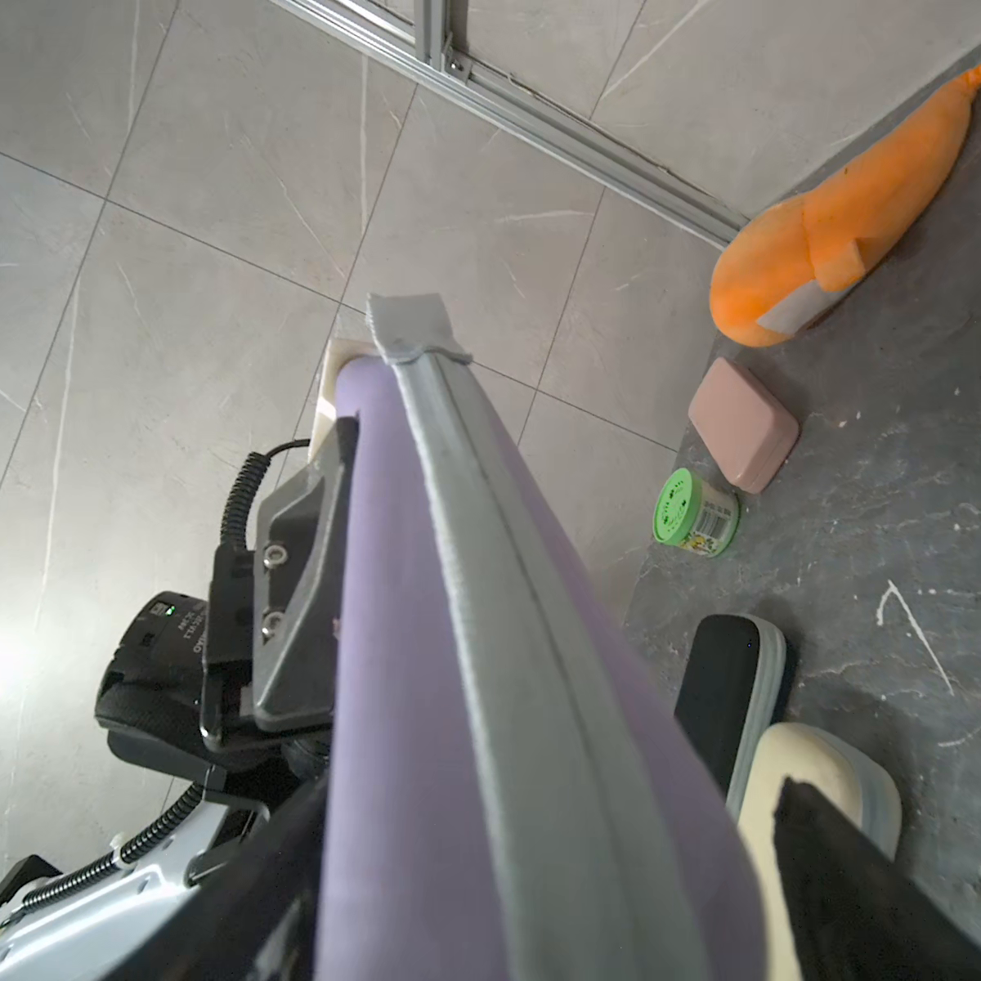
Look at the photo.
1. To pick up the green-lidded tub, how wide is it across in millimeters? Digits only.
77
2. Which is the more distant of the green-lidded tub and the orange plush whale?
green-lidded tub
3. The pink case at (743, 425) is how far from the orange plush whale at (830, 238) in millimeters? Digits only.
149
